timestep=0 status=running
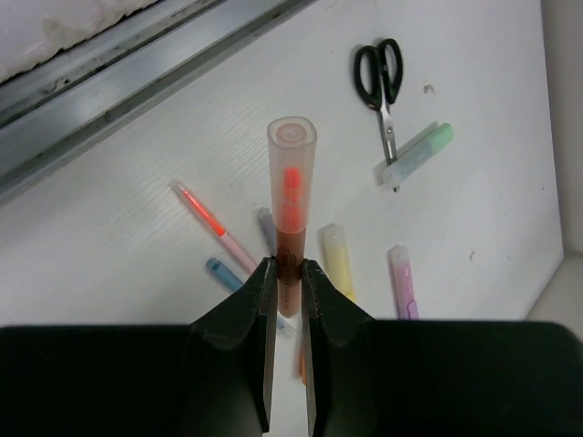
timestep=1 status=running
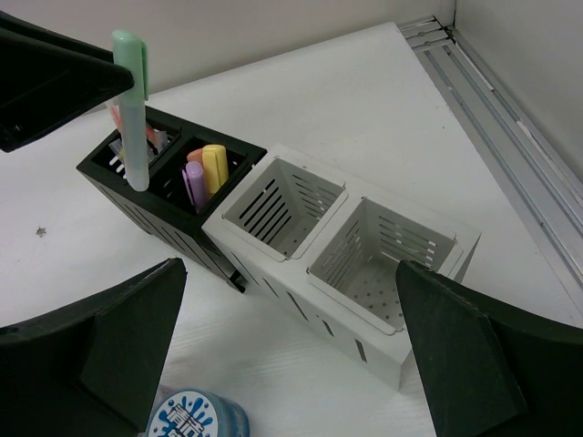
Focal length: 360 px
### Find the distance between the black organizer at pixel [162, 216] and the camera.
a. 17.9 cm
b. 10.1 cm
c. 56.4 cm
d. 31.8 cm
d. 31.8 cm

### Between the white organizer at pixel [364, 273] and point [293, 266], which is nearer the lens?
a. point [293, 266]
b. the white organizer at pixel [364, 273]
a. point [293, 266]

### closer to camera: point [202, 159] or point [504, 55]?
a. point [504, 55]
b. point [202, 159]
b. point [202, 159]

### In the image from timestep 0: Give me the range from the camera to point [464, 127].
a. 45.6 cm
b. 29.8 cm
a. 45.6 cm

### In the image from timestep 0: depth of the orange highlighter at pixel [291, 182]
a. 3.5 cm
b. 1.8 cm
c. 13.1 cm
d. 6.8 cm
c. 13.1 cm

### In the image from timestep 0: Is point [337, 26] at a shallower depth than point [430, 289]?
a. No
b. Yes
b. Yes

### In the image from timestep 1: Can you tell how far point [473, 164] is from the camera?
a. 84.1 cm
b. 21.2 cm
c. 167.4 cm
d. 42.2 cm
d. 42.2 cm

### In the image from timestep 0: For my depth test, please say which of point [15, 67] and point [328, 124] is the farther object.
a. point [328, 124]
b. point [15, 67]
a. point [328, 124]

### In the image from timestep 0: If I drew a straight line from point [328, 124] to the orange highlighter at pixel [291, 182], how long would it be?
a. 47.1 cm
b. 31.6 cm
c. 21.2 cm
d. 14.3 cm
c. 21.2 cm

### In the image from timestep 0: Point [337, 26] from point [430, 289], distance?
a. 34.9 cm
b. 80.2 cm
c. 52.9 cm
a. 34.9 cm

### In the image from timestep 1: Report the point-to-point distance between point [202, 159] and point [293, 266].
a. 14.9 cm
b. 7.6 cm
a. 14.9 cm

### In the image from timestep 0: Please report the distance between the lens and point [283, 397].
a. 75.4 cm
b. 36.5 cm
b. 36.5 cm

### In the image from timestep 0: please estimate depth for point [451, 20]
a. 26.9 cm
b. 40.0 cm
b. 40.0 cm

